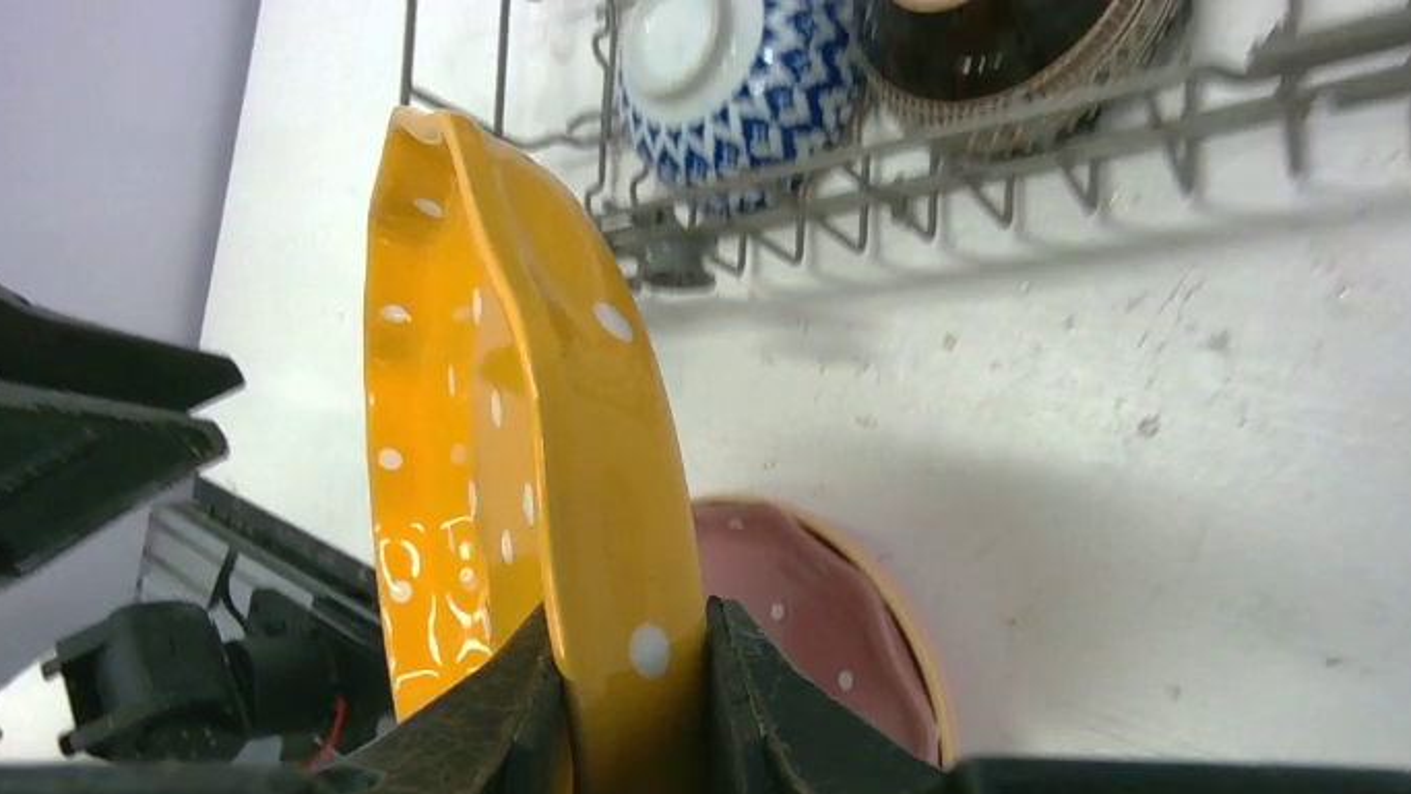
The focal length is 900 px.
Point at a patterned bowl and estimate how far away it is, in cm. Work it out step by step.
Position in the image: (740, 71)
Edges: (618, 94), (860, 94)
Span in pixels = 860 - 618 = 242 px
Real span ≈ 10.1 cm
Distance from the camera = focal length · real span / span in pixels = 900 · 10.1 / 242 = 37.6 cm
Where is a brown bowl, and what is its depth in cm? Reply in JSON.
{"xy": [784, 563], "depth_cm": 34.2}
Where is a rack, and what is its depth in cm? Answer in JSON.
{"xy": [1312, 73], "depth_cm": 27.7}
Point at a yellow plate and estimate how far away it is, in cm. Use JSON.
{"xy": [552, 491], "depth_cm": 11.1}
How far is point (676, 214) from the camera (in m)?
0.435
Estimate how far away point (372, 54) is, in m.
0.603
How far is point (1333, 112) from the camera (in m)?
0.274
